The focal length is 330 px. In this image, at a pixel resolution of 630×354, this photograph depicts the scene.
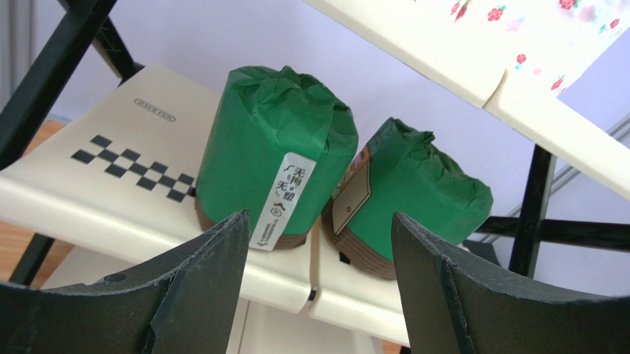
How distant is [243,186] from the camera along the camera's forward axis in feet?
0.717

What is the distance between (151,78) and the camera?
368 millimetres

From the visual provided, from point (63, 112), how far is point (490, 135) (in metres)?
0.877

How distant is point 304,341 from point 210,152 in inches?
13.27

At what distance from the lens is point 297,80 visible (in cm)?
25.2

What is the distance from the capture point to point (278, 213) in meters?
0.224

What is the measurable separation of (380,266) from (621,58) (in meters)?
0.771

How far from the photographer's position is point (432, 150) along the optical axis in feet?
0.919

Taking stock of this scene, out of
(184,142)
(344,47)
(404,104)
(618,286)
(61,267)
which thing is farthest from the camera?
(618,286)

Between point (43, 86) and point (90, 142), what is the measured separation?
0.178 feet

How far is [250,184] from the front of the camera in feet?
0.704

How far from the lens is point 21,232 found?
0.400 metres

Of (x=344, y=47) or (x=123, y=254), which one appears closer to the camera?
(x=123, y=254)

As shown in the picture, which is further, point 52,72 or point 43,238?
point 43,238

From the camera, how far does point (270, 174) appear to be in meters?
0.204

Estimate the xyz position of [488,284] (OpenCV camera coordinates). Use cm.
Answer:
(3.8, 2.4, 7.0)

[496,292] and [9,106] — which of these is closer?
[496,292]

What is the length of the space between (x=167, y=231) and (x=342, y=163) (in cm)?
13.6

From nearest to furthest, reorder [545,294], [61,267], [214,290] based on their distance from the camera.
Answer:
[545,294] < [214,290] < [61,267]

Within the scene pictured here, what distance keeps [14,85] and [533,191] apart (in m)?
0.754

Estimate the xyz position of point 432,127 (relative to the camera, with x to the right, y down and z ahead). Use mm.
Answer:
(261, -110, 712)

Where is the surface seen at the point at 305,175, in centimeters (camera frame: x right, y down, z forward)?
(-0.6, -0.1, 20.3)

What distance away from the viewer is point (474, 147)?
76.5 centimetres
